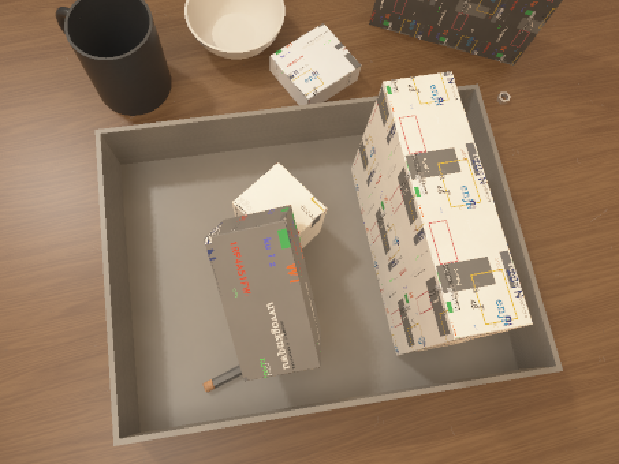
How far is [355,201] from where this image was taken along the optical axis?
22.48 inches

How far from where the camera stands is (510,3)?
563 millimetres

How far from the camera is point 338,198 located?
1.871ft

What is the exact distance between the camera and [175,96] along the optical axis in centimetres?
59.8

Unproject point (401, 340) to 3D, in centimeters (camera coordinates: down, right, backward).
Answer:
(10.7, 9.0, -49.4)

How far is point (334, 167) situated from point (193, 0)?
10.24 inches

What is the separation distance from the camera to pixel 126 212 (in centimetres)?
54.6

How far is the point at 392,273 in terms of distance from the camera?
48.4 centimetres

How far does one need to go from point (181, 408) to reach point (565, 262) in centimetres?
44.4

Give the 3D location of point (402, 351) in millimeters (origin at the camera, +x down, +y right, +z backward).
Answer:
(119, 92, -496)

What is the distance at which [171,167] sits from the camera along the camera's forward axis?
1.859 feet

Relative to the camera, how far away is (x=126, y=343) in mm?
476

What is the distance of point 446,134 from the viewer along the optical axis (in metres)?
0.409

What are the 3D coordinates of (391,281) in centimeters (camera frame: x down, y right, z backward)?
(4.9, 8.0, -49.4)

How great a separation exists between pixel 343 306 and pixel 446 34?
1.181ft
